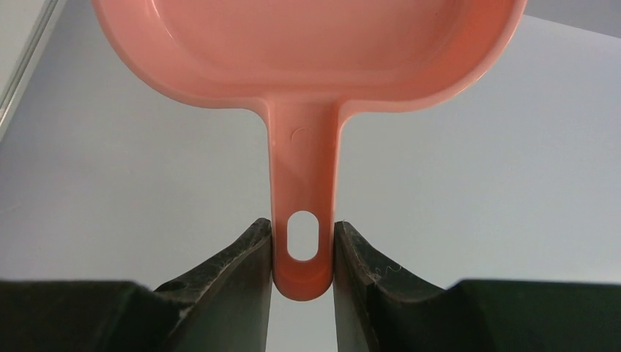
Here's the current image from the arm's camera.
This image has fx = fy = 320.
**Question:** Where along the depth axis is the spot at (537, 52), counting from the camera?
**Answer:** about 39.9 cm

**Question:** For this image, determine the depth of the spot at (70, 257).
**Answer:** about 39.9 cm

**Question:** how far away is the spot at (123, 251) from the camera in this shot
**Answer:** about 39.7 cm

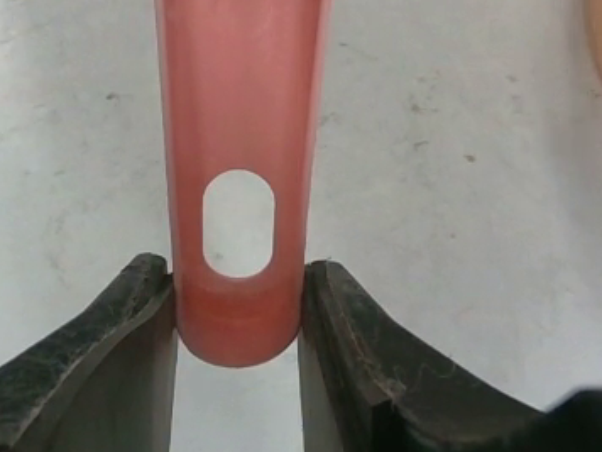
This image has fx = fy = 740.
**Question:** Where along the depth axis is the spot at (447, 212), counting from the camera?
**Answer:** about 39.5 cm

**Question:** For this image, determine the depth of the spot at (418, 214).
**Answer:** about 39.2 cm

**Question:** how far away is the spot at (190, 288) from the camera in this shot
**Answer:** about 13.2 cm

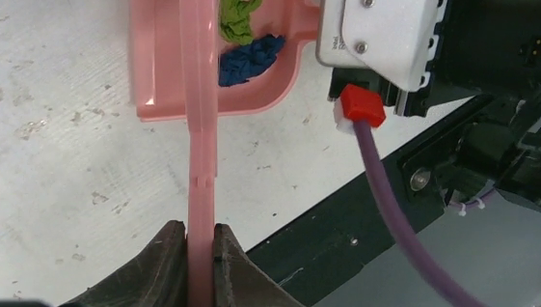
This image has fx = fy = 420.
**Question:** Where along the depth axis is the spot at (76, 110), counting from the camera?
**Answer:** about 30.1 cm

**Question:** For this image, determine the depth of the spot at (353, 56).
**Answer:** about 20.8 cm

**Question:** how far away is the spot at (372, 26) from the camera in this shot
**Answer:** about 19.9 cm

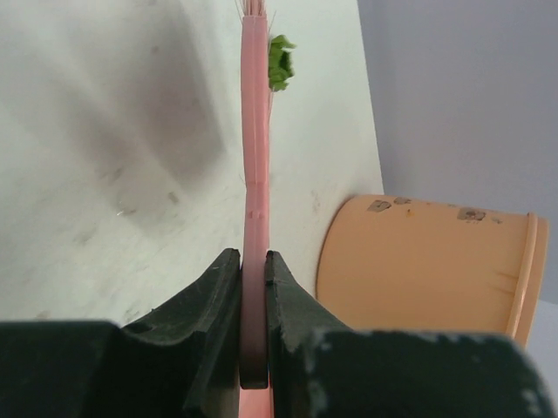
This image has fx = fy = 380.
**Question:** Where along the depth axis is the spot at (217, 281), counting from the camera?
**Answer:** about 10.4 cm

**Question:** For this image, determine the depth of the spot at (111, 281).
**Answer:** about 23.4 cm

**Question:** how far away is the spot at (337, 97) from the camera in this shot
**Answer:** about 47.6 cm

